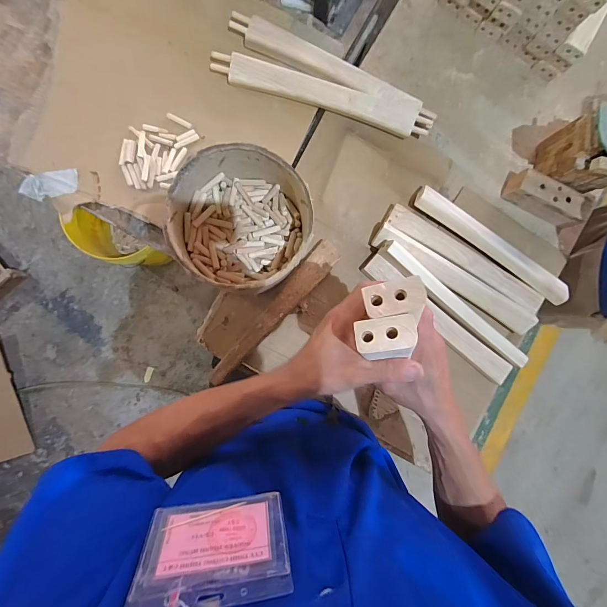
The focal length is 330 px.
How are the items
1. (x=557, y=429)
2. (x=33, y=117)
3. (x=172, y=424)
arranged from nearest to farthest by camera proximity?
(x=172, y=424)
(x=33, y=117)
(x=557, y=429)

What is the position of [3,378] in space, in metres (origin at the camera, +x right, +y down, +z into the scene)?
(-1.184, 0.295, 1.308)

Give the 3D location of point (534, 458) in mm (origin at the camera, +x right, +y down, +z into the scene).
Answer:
(1036, 693, 1483)

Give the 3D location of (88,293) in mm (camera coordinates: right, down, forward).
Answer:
(-853, -41, 1316)

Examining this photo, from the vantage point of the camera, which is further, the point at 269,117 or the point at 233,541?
the point at 269,117

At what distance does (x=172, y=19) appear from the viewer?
634 millimetres

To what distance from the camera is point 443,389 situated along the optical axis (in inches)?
14.67

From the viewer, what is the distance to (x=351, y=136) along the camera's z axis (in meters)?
0.68

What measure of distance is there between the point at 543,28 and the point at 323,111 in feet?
1.44

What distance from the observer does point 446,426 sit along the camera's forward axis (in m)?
0.38

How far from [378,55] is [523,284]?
22.04 inches

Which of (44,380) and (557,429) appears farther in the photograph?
(557,429)

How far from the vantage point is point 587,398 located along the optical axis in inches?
56.30

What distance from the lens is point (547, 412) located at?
1.45 meters

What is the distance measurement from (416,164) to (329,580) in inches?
27.20

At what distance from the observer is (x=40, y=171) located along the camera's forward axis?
2.021ft

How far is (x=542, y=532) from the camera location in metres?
1.48

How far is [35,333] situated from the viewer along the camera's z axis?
1.34 m

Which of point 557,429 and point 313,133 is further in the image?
point 557,429

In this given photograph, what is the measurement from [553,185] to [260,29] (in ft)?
2.10

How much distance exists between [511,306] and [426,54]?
0.55 metres

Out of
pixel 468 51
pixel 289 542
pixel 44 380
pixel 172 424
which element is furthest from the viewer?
pixel 44 380

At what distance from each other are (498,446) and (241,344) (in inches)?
55.26
